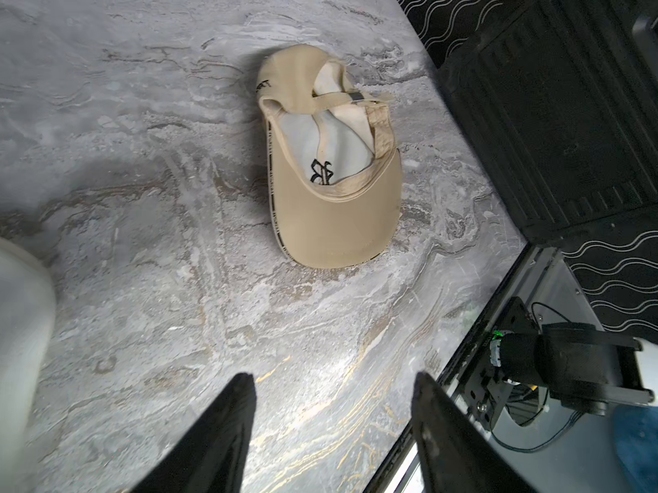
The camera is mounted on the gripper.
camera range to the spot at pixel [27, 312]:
0.205 meters
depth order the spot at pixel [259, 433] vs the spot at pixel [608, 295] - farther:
the spot at pixel [608, 295]
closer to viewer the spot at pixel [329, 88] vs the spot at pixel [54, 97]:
the spot at pixel [54, 97]
